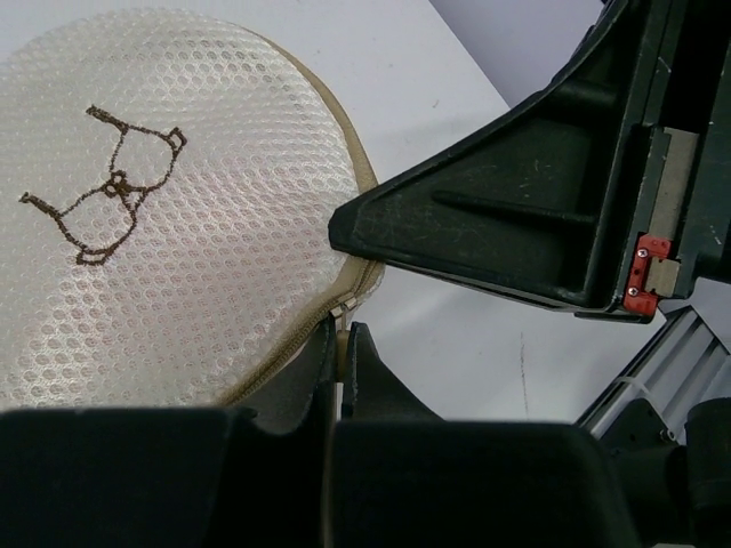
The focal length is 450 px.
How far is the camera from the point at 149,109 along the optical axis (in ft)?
0.521

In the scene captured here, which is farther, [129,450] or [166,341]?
[166,341]

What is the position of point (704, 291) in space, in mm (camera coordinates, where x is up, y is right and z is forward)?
(-17, 394, 512)

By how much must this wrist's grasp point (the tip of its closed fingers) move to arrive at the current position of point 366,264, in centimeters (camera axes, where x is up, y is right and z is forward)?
(2.2, 0.7, 0.2)

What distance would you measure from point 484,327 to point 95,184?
306 mm

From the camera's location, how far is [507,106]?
1.821 ft

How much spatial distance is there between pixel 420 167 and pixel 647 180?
0.062m

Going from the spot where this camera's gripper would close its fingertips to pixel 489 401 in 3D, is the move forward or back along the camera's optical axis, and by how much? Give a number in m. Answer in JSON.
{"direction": "forward", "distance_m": 0.197}

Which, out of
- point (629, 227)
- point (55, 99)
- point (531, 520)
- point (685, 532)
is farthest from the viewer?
point (685, 532)

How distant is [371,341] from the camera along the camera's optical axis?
0.124 metres

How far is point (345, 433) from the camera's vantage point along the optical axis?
0.033 metres

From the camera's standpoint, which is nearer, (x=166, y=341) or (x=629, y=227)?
(x=629, y=227)

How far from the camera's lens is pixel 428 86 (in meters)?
0.499

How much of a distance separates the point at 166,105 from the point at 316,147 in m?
0.057

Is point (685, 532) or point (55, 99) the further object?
point (685, 532)

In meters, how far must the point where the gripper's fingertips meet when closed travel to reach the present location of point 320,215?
0.040

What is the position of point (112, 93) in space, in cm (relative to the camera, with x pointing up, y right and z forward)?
(6.6, -9.0, 15.9)

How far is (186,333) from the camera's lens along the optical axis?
0.142m

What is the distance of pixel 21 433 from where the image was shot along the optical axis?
33mm

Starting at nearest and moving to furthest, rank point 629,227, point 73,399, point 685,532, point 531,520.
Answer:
point 531,520 < point 629,227 < point 73,399 < point 685,532

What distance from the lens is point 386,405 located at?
0.079 metres

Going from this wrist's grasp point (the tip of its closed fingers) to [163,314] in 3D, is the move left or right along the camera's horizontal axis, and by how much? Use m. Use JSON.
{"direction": "left", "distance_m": 0.058}

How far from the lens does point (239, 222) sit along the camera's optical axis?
0.499ft

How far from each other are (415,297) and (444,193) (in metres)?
0.222

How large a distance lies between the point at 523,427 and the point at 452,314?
34.1 centimetres

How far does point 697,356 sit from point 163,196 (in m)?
0.565

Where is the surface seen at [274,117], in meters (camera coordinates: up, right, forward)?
(0.058, -0.033, 0.163)
